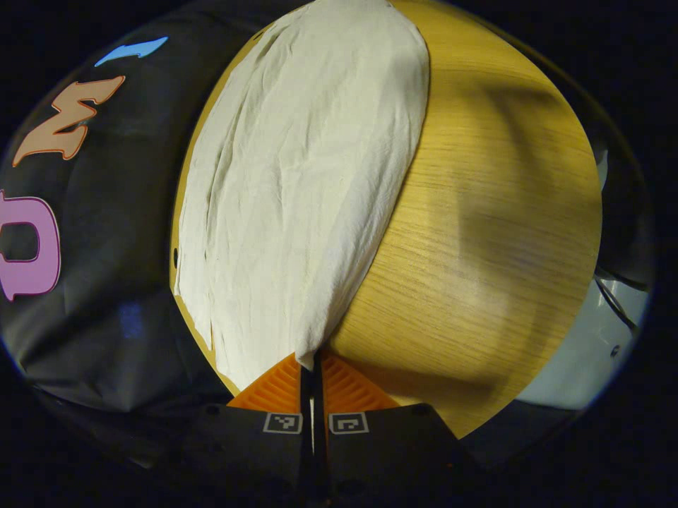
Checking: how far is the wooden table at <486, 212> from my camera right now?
Roughly 7.2 centimetres
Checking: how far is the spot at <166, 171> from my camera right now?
Roughly 46.8 centimetres
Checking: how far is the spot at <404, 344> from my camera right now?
Roughly 9.7 centimetres
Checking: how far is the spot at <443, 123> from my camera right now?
Roughly 7.7 centimetres
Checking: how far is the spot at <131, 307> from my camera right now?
Roughly 44.5 centimetres
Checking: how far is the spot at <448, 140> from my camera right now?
Roughly 7.8 centimetres
